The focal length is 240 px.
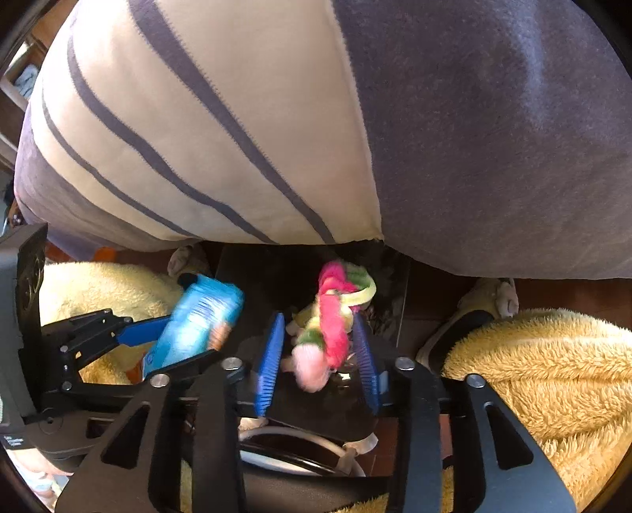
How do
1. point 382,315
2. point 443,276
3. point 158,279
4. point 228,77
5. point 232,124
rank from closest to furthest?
point 228,77 < point 232,124 < point 382,315 < point 158,279 < point 443,276

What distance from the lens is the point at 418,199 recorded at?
10.1 cm

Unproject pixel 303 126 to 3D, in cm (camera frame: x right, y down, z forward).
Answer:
(-0.4, -4.3, 7.0)

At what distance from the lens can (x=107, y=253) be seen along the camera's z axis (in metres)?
0.393

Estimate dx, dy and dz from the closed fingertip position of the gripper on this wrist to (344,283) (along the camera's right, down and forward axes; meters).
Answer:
(0.015, -0.023, 0.010)

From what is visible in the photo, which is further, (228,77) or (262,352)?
(262,352)

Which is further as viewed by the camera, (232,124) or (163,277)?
(163,277)

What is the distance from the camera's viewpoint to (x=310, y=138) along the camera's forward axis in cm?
7.6

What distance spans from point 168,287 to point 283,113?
1.249ft

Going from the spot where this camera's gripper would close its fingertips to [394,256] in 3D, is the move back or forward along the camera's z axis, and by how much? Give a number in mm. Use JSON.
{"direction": "forward", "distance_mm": 80}

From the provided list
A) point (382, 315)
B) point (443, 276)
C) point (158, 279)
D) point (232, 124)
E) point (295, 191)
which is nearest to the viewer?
point (232, 124)

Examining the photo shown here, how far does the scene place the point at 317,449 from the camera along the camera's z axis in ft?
0.962

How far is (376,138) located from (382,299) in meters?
0.159

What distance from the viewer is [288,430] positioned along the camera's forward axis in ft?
1.064

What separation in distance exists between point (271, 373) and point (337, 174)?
8.3 cm

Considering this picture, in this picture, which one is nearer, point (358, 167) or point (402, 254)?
point (358, 167)

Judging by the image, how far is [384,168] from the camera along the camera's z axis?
0.278ft

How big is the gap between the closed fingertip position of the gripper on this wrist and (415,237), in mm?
85

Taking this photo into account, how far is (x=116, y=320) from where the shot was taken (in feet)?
0.444

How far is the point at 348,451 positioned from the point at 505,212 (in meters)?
0.399

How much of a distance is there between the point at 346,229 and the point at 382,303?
0.079 m

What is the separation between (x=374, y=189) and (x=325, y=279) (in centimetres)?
6.2

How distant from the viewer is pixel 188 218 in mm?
154

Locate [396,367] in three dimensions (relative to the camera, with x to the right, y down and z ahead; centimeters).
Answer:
(2.8, 3.7, 7.4)

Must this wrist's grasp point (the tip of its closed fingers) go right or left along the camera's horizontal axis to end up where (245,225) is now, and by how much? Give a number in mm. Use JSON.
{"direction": "left", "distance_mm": 52}

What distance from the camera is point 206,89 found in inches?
2.18

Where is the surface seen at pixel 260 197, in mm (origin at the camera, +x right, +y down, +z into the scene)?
(-30, -34, 127)
